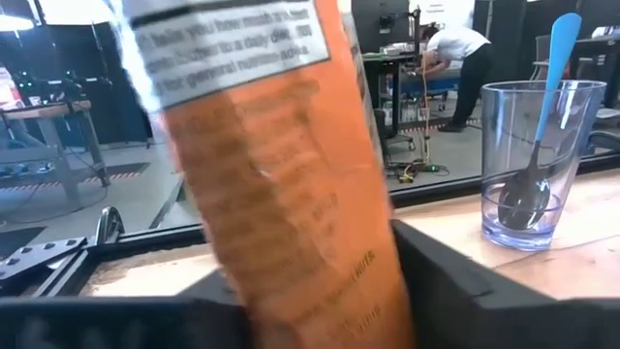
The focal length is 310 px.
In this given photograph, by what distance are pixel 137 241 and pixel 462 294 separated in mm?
361

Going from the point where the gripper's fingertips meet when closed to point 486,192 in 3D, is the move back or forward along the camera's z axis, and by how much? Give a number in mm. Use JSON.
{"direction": "forward", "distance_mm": 194}

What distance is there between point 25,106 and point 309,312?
3.77 m

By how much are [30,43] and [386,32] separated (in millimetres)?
3369

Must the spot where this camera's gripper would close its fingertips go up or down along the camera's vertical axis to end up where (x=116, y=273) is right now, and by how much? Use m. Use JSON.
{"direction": "down", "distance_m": 0.076}

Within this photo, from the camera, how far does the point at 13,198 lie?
3144 mm

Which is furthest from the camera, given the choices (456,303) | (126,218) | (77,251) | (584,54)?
(584,54)

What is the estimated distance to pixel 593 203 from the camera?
1.206 ft

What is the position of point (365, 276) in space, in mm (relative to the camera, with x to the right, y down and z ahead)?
(11, 22, 68)

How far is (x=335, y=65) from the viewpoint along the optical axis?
63 millimetres

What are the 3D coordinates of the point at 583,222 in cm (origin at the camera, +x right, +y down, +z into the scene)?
(28.7, 4.7, 32.9)

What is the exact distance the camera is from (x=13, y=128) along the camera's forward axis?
273.9cm

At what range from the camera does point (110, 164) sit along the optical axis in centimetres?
392.1

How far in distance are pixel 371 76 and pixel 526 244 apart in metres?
3.23

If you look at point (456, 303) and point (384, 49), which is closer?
point (456, 303)

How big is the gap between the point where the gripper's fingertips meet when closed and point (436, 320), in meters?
0.04

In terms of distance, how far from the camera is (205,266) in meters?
0.31

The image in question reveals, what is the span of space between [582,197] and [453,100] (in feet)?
16.37

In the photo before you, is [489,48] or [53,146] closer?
[53,146]

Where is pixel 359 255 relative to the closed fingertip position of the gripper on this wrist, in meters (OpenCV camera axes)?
(0.000, -0.002, -0.042)

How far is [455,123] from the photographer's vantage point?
13.919 feet

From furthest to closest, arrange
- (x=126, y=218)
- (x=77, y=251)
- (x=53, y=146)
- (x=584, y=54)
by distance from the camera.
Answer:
(x=584, y=54), (x=53, y=146), (x=126, y=218), (x=77, y=251)

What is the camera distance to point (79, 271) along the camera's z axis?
294 mm

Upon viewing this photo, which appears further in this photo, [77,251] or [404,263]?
[77,251]

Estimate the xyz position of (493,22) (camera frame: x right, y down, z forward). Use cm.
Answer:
(221.5, -189.9, 380.6)

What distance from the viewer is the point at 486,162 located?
11.65 inches

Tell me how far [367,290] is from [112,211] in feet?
1.26
